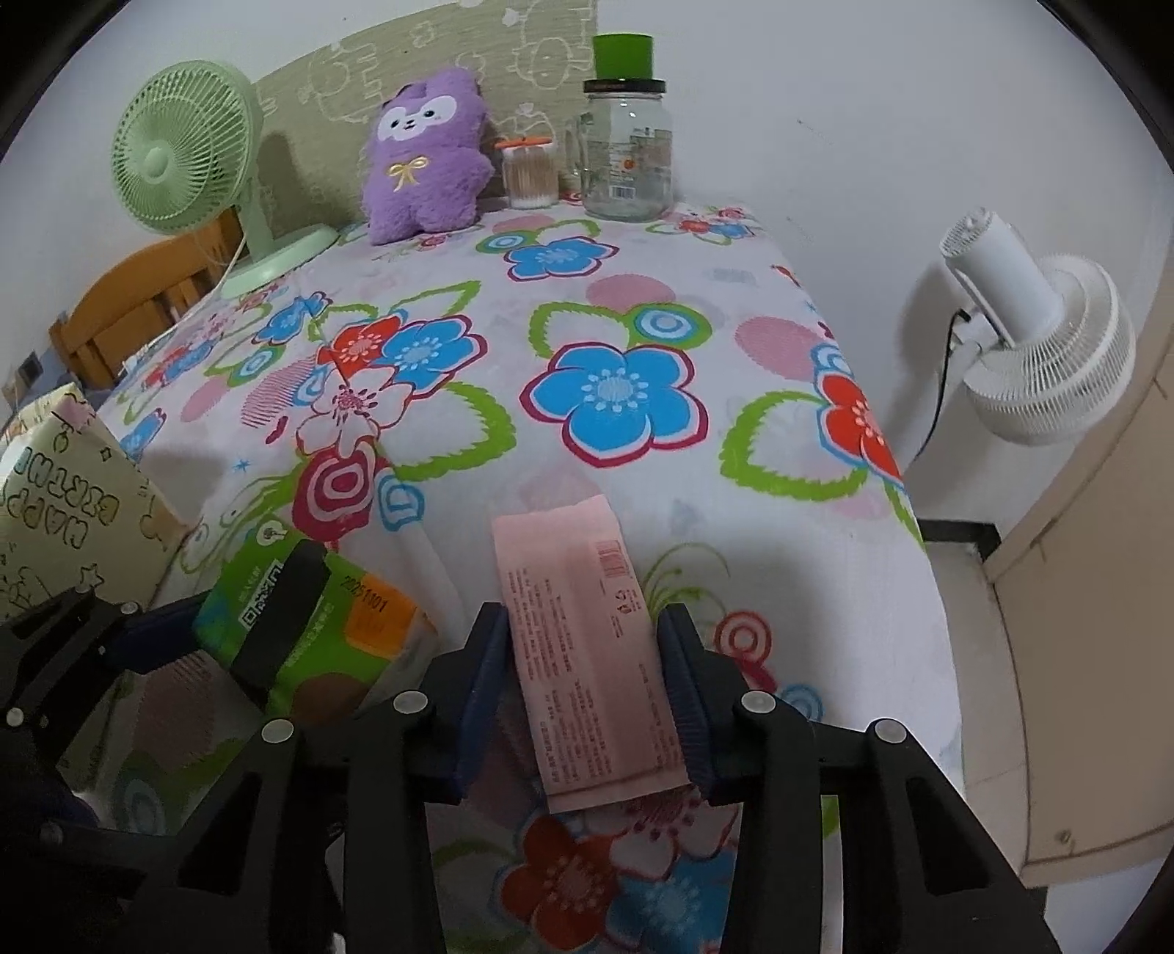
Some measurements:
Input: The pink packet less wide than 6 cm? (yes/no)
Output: yes
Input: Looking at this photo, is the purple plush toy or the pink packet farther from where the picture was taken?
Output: the purple plush toy
